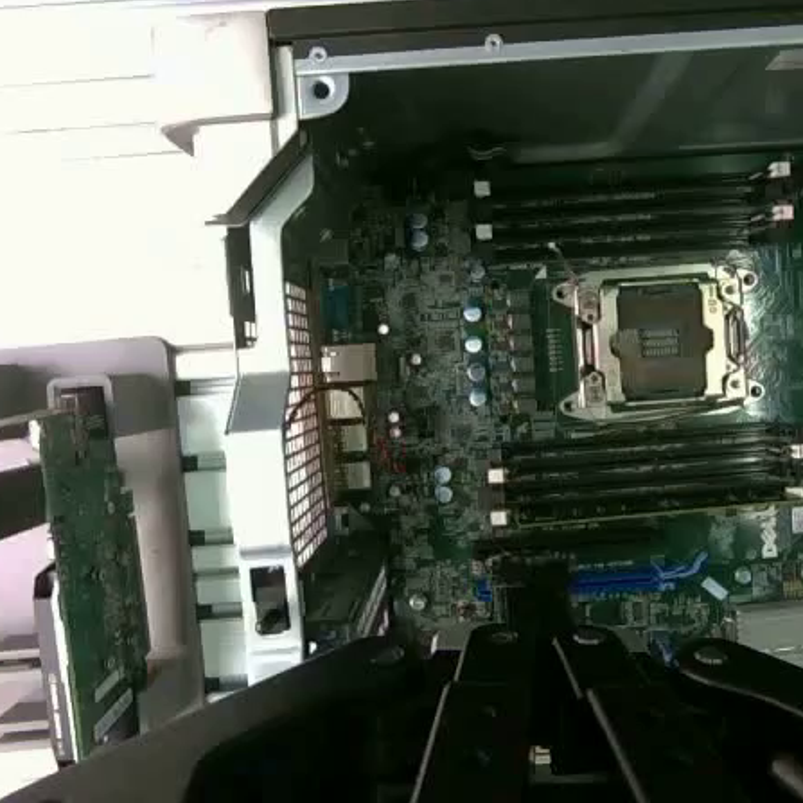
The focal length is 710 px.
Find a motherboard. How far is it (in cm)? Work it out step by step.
Pixel: (654, 376)
Opposite edges: (620, 164), (641, 639)
Apparent span = sqrt((641 - 620)^2 + (639 - 164)^2) = 475 px
Real span ≈ 24.0 cm
Depth = focal length * real span / apparent span = 710 * 24.0 / 475 = 35.9 cm
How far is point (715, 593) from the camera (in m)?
0.359
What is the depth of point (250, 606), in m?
0.205
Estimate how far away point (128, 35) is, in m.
0.362
